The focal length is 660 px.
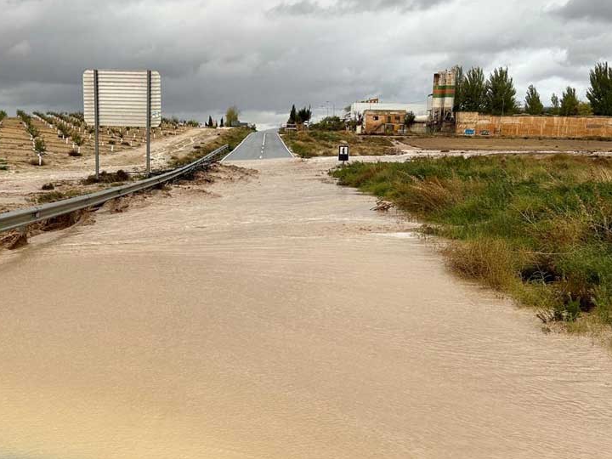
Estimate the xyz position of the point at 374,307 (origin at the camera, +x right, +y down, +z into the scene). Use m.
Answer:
(0.73, 0.84, 7.16)

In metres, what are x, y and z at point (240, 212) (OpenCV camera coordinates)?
(-1.67, -0.42, 16.44)

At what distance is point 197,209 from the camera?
677 inches

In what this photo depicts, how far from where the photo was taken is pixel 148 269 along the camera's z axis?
344 inches

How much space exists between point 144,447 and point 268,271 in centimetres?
531

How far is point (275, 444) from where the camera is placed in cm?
378

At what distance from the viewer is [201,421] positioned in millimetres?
4031

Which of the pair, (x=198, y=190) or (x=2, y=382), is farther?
(x=198, y=190)

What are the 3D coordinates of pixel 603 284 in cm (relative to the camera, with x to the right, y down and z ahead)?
(339, 63, 780)

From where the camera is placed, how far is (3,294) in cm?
719

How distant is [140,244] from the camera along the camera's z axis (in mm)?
11026

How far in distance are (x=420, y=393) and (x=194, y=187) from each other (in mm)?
20380

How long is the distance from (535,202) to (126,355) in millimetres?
9989

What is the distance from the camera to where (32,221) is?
36.7 ft

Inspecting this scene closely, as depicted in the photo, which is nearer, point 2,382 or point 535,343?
point 2,382

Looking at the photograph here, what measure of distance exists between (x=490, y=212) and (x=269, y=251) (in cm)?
522

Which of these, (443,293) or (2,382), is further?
(443,293)

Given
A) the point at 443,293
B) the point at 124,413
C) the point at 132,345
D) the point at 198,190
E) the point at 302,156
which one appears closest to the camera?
the point at 124,413

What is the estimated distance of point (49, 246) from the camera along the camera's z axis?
10742mm

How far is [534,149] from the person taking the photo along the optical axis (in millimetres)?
63151

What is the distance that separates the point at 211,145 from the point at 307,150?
10699 millimetres

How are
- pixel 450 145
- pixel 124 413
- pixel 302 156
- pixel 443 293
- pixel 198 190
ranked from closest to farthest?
pixel 124 413, pixel 443 293, pixel 198 190, pixel 302 156, pixel 450 145

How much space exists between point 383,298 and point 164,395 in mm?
3677
